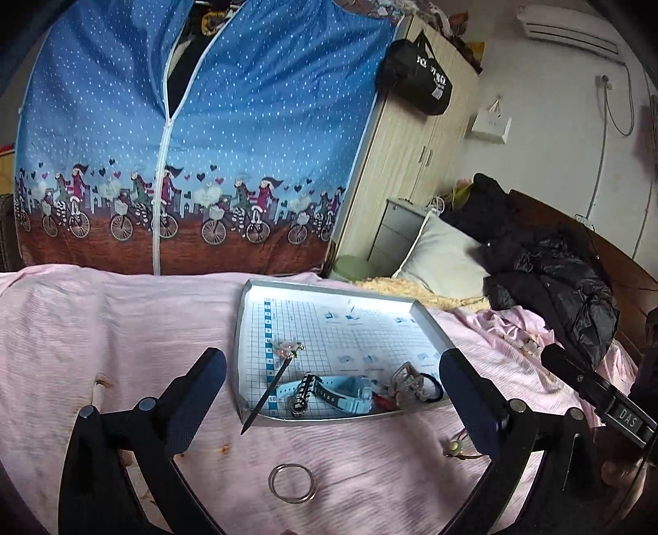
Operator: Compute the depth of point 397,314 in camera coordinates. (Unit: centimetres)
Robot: 51.1 centimetres
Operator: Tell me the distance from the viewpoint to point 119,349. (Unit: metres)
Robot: 0.227 metres
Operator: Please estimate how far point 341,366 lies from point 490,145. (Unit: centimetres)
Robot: 157.5 centimetres
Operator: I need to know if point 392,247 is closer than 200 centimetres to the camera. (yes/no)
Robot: Yes
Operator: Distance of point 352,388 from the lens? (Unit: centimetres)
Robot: 28.7 centimetres
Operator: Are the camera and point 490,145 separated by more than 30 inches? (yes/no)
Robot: Yes
